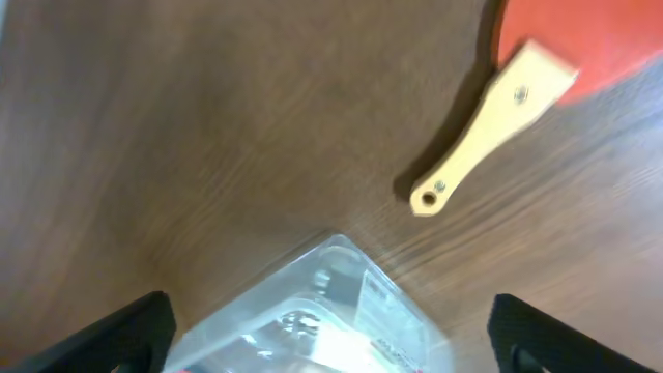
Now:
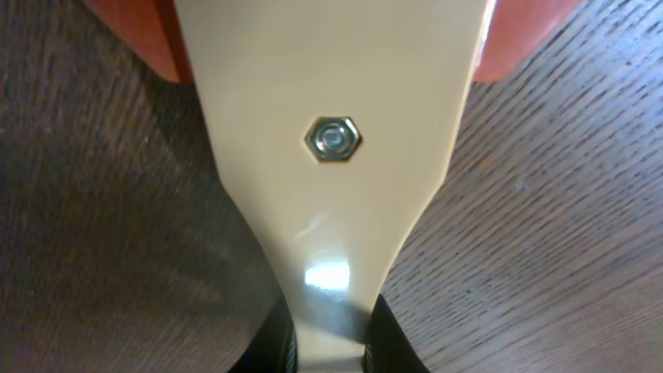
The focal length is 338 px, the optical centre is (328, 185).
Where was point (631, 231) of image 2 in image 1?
[571, 144]
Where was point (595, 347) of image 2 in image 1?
[561, 227]
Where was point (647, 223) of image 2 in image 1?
[577, 140]
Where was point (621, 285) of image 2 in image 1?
[570, 178]
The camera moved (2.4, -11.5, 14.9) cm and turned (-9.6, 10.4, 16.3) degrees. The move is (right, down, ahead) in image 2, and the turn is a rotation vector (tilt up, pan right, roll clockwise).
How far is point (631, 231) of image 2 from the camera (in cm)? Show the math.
In image 1: (571, 144)
Lens distortion: small
Corrected for the turn = (571, 144) rotated by (9.6, -10.4, -16.3) degrees = (471, 37)
Parallax in y = 37 − 231 = -194 px
Pixels from centre = 37 − 185 = -148 px
Depth = (focal length × move down − pixels from centre × move ahead) ÷ parallax = (338 × (-11.5) − (-148) × 14.9) ÷ (-194) = (-3887 − (-2205.2)) ÷ (-194) = -1681.8 ÷ (-194) = 8.7 cm
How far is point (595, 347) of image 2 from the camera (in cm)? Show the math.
In image 1: (561, 227)
Lens distortion: small
Corrected for the turn = (561, 227) rotated by (9.6, -10.4, -16.3) degrees = (476, 117)
Parallax in y = 117 − 347 = -230 px
Pixels from centre = 117 − 185 = -68 px
Depth = (focal length × move down − pixels from centre × move ahead) ÷ parallax = (338 × (-11.5) − (-68) × 14.9) ÷ (-230) = (-3887 − (-1013.2)) ÷ (-230) = -2873.8 ÷ (-230) = 12.5 cm
